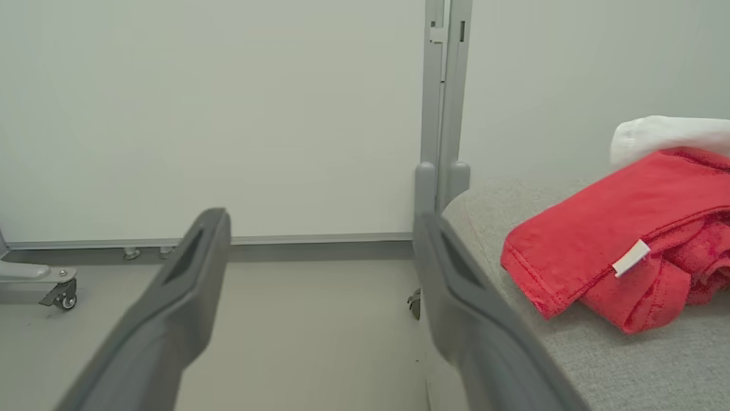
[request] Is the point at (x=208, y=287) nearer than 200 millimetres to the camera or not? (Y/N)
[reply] Y.
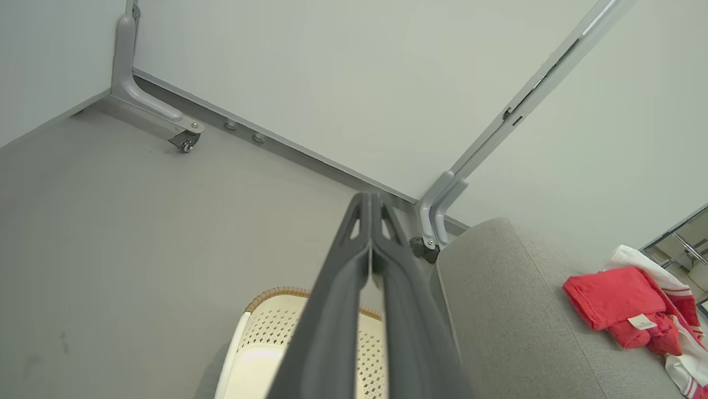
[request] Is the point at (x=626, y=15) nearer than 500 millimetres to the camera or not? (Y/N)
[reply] N.
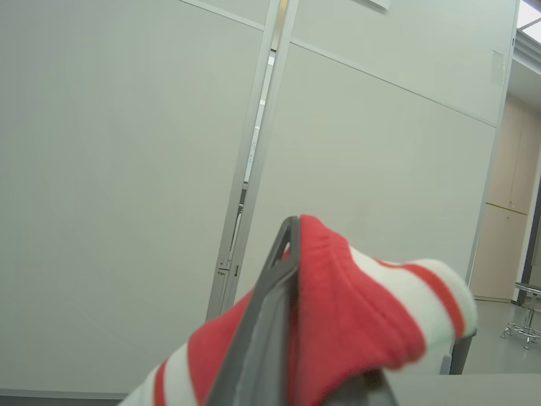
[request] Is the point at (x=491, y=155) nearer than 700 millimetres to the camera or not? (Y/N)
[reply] N.
